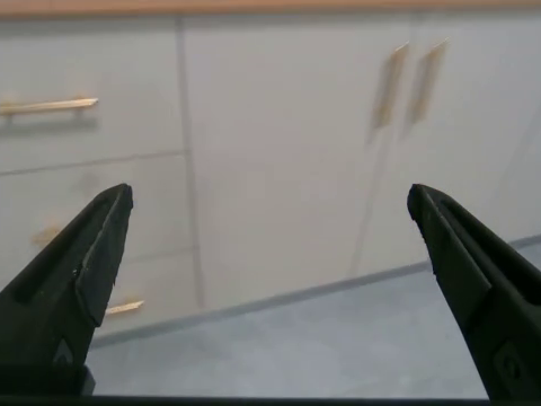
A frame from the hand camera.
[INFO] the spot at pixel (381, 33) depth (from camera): 62 centimeters
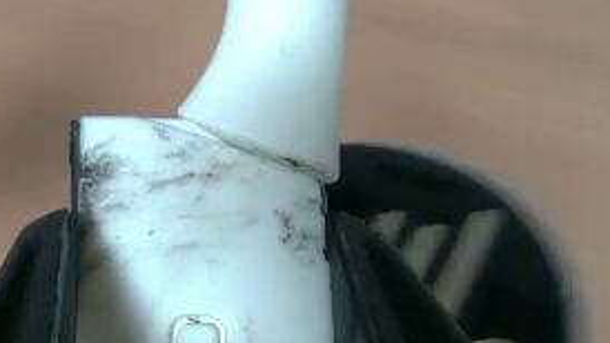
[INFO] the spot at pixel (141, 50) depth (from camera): 71 centimeters
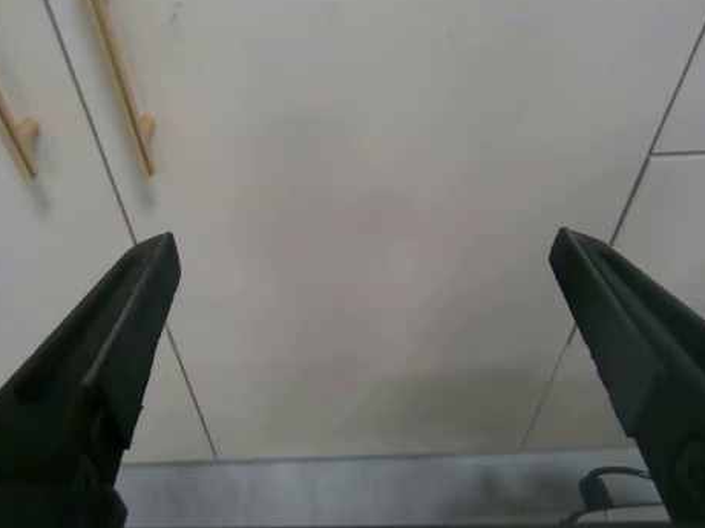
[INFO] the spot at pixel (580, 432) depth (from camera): 65 centimeters
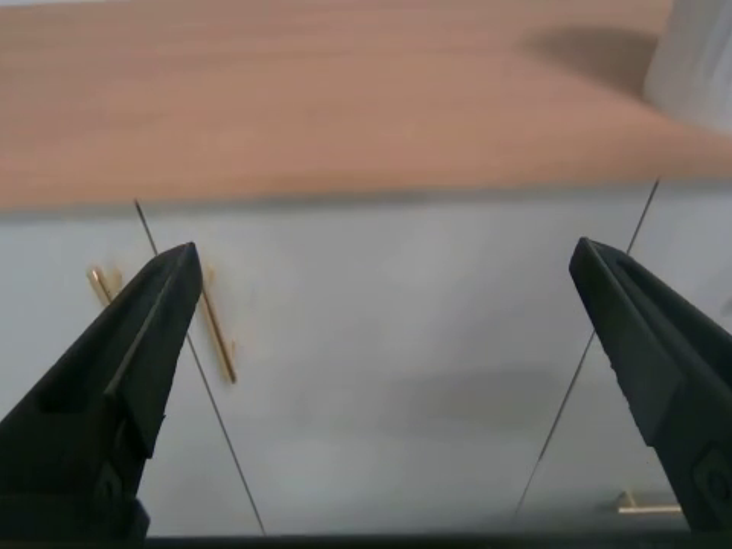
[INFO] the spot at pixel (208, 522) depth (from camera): 81 centimeters
